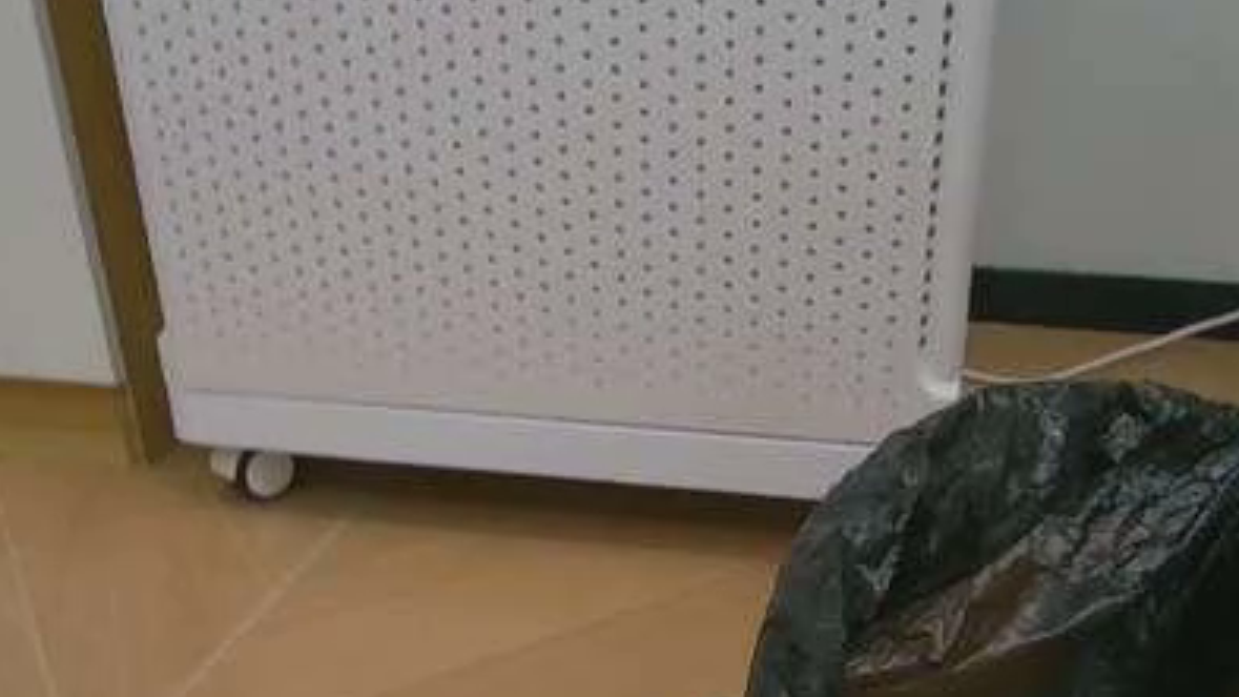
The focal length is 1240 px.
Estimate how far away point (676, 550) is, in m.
0.890
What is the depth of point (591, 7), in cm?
72.2
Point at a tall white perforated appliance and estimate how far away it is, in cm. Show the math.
Position in the image: (553, 14)
Endpoints: (124, 88), (985, 88)
Size in pixels = 985 - 124 = 861 px
Actual size ≈ 54.8 cm
Depth = focal length × actual size / size in pixels = 1240 × 54.8 / 861 = 78.9 cm
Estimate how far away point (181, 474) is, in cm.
98.5
